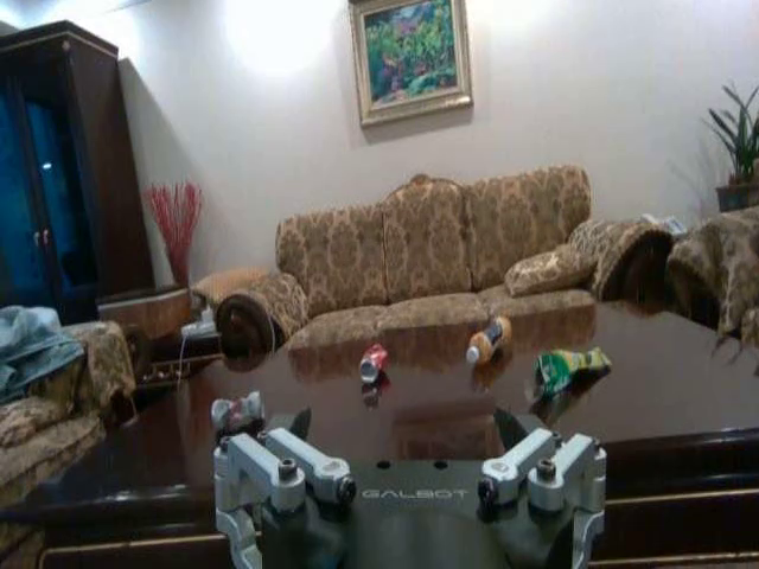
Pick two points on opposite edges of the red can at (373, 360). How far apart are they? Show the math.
Actual size: about 10.5 cm
Opposite edges: (362, 379), (383, 347)
Apparent size = sqrt((383 - 362)^2 + (379 - 347)^2) = 38 px
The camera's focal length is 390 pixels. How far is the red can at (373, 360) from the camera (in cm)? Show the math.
Depth = focal length * actual size / apparent size = 390 * 10.5 / 38 = 107.8 cm
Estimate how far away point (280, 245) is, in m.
2.59
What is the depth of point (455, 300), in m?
2.14
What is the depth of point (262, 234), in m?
2.92
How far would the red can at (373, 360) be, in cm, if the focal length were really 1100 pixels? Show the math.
Depth = focal length * actual size / apparent size = 1100 * 10.5 / 38 = 303.9 cm
